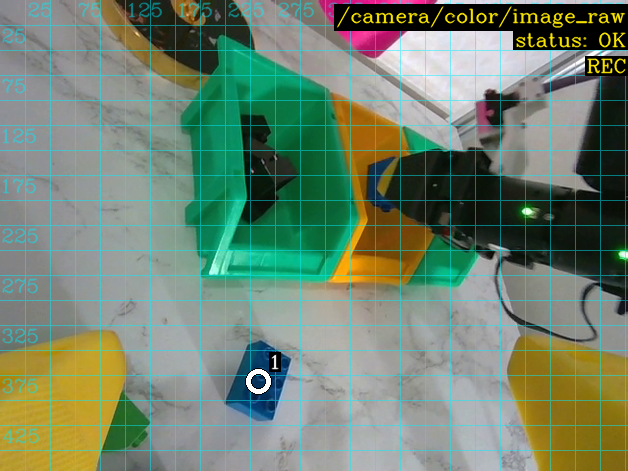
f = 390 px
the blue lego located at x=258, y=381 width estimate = 3.5 cm.
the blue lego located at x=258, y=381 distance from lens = 27.2 cm.
